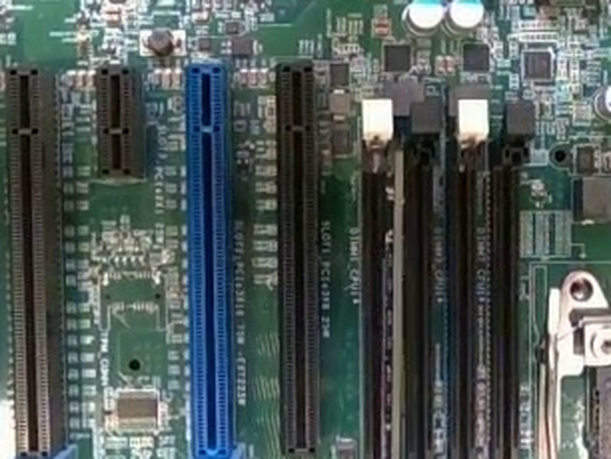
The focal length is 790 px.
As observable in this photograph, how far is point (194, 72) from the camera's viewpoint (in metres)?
0.181

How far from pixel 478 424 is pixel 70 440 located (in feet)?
0.324

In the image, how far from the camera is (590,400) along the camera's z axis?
0.612ft

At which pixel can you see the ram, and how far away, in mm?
(392, 366), 183 mm

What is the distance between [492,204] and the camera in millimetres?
185

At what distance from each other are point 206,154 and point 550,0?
89mm

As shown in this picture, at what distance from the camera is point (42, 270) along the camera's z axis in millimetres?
182

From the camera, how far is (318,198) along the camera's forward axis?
0.610 feet

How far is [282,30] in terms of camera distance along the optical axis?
0.617 ft

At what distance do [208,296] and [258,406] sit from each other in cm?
3.0

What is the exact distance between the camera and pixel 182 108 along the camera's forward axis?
188 mm

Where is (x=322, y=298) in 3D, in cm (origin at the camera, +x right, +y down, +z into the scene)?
(0.4, 1.7, 18.9)

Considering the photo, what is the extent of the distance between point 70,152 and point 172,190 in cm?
2.6

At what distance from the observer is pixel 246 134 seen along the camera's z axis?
189mm

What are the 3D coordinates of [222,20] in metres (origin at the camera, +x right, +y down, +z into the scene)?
(-0.020, -0.049, 0.188)
